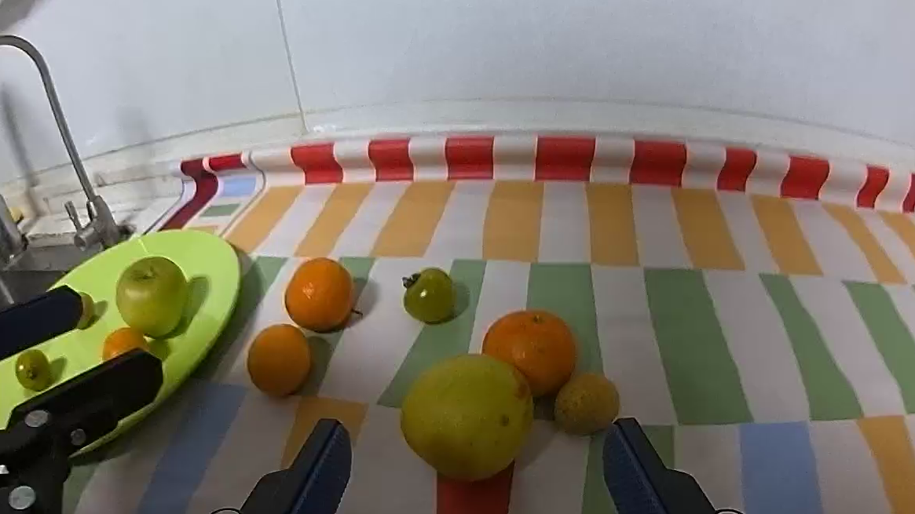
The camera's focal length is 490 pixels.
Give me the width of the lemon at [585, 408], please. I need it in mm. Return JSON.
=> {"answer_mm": 27}
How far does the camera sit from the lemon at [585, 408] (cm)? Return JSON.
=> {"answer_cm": 19}
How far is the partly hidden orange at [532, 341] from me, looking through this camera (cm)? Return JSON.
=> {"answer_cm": 20}
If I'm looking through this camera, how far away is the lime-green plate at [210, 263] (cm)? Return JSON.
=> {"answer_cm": 30}
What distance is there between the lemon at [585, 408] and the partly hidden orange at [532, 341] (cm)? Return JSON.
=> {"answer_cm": 4}
